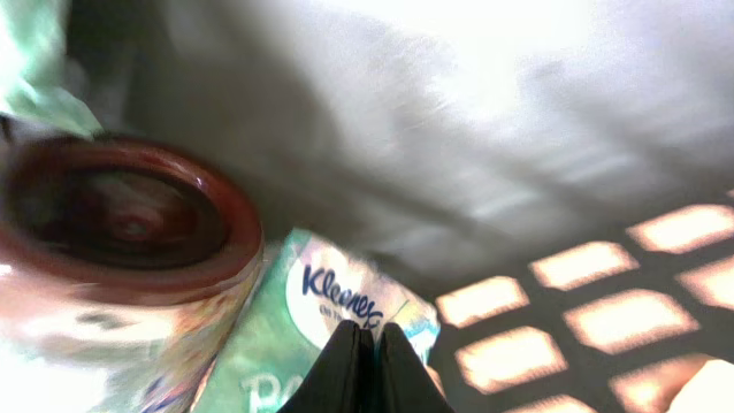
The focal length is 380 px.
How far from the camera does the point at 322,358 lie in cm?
7.3

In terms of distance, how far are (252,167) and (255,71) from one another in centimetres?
3.2

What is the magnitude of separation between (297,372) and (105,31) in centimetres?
11.3

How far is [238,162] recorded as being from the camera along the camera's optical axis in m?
0.129

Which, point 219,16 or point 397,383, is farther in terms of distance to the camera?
point 219,16

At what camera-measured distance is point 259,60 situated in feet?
0.367

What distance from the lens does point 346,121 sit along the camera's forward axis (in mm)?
124

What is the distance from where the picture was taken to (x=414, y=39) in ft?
0.367

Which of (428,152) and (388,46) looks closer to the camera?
(388,46)

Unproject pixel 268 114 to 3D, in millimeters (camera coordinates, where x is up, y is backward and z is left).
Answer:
(30, -121, 32)

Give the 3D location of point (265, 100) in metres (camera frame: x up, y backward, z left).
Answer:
(0.033, -0.118, 0.032)

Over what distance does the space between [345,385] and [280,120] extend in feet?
0.284

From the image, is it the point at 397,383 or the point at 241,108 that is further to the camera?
the point at 241,108

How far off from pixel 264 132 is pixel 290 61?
2.5 cm

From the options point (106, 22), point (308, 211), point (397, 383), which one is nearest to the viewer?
point (397, 383)

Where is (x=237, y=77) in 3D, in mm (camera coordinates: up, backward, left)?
(39, -114, 40)

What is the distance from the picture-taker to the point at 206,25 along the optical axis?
106mm

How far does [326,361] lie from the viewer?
71 mm

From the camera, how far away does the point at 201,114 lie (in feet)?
0.391

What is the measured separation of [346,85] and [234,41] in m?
0.035

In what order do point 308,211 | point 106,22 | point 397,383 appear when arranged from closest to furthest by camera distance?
point 397,383 < point 106,22 < point 308,211

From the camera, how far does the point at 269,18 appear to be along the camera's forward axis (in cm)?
10.6

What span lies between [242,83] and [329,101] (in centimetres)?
2.7
